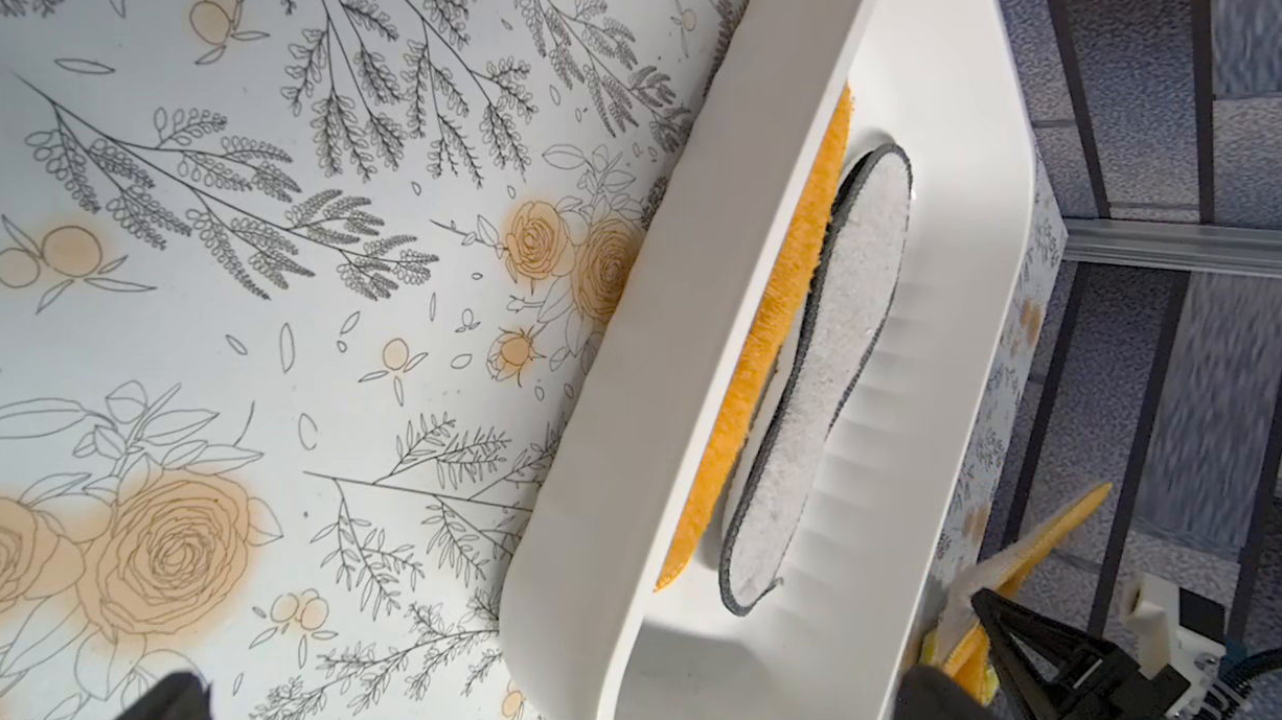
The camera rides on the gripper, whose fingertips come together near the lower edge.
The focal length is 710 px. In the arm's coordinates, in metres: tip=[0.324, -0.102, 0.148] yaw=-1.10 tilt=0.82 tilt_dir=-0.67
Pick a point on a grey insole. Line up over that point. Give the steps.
Grey insole: pixel (849, 298)
Going straight down, the gripper lands at: (206, 449)
Gap right in the image ~ 0.321 m
Gap up in the image ~ 0.004 m
Image right, in the arm's axes = (cos(yaw), sin(yaw)) = (cos(-1.10), sin(-1.10)) = (0.454, -0.891)
Image up, in the arm's axes = (-sin(yaw), cos(yaw)) = (0.891, 0.454)
Move = gap right * image right + gap up * image up = 0.321 * (0.454, -0.891) + 0.004 * (0.891, 0.454) = (0.149, -0.284) m
Goal = tip + move = (0.324, -0.102) + (0.149, -0.284) = (0.473, -0.386) m
Length of the move = sqrt(0.149**2 + (-0.284)**2) = 0.321 m
Lined up to begin with (within 0.02 m)? 0.321 >= 0.02, so no
